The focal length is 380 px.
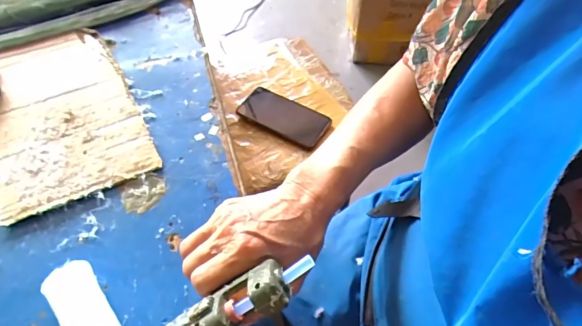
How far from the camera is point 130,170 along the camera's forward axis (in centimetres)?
37.7

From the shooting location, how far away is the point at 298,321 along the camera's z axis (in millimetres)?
351

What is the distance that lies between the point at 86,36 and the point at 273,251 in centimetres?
41.9

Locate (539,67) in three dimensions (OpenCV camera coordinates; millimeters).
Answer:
(128, -49, 191)

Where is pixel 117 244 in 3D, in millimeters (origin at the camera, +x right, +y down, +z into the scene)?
(-155, 73, 339)

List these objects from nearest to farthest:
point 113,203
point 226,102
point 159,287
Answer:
point 159,287, point 113,203, point 226,102

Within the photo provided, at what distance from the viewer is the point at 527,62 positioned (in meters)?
0.195

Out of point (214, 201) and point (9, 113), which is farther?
point (9, 113)

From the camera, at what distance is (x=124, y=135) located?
40.3 cm

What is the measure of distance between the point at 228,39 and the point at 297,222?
1.401m

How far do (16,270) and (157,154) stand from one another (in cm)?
15.3

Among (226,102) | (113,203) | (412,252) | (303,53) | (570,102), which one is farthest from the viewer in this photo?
(303,53)

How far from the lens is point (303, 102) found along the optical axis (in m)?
0.721

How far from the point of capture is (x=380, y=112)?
1.123ft

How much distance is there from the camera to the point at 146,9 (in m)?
0.545

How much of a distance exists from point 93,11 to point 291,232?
446 millimetres

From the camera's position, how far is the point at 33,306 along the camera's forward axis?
1.008ft

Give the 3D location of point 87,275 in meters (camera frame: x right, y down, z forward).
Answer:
(-0.163, 0.090, 0.306)

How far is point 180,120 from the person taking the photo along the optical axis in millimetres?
426

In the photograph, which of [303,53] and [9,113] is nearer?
[9,113]

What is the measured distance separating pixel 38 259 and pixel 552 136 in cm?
38.7

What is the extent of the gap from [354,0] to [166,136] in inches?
41.65

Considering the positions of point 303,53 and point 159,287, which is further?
point 303,53
